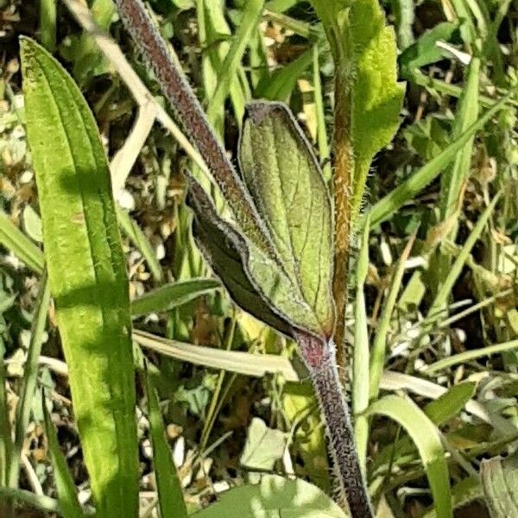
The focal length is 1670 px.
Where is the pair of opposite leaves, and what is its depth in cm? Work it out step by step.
Position in the image: (283, 228)
Edge pixels: (257, 104), (309, 365)
Apparent size = √((309 − 257)² + (365 − 104)²) = 266 px
Actual size ≈ 3.8 cm
Distance from the camera = focal length × actual size / apparent size = 1670 × 3.8 / 266 = 23.9 cm
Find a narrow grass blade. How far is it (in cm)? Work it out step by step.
Position in the image: (361, 354)
Edge pixels: (363, 468), (368, 217)
Apparent size = √((368 − 363)² + (468 − 217)²) = 251 px
Actual size ≈ 4.1 cm
Distance from the camera = focal length × actual size / apparent size = 1670 × 4.1 / 251 = 27.3 cm
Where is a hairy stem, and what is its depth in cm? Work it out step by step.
Position in the image: (340, 214)
Edge pixels: (343, 74), (343, 385)
Apparent size = 385 − 74 = 311 px
Actual size ≈ 4.6 cm
Distance from the camera = focal length × actual size / apparent size = 1670 × 4.6 / 311 = 24.7 cm
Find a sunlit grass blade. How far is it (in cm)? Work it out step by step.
Position in the image: (29, 379)
Edge pixels: (10, 486), (45, 274)
Apparent size = √((45 − 10)² + (486 − 274)²) = 215 px
Actual size ≈ 3.5 cm
Distance from the camera = focal length × actual size / apparent size = 1670 × 3.5 / 215 = 27.2 cm
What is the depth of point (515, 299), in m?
0.300
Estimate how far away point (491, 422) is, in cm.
27.6
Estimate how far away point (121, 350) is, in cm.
25.9
